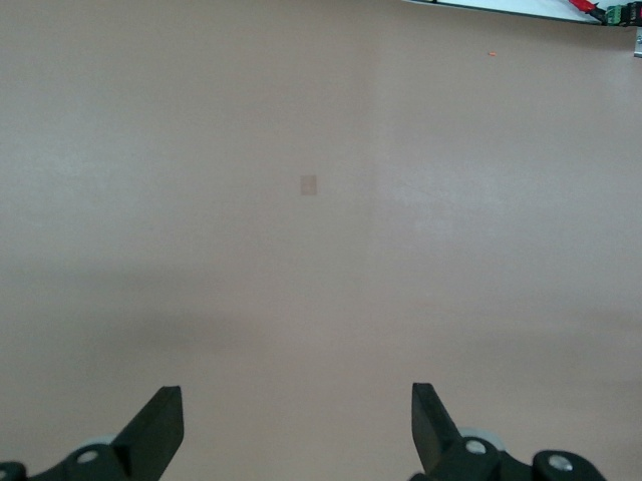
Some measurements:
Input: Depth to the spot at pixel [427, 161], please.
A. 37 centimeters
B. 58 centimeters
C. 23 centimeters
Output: B
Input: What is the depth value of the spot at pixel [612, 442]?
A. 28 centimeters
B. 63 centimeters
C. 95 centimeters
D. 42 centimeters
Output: B
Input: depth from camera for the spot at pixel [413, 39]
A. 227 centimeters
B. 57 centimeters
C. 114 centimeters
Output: B
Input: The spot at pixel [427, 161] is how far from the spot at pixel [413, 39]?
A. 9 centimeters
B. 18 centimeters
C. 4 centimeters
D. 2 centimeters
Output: B
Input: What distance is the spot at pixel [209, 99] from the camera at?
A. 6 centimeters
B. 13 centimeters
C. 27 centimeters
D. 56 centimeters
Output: D
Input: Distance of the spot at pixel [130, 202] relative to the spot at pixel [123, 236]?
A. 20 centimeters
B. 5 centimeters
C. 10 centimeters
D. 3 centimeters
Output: B
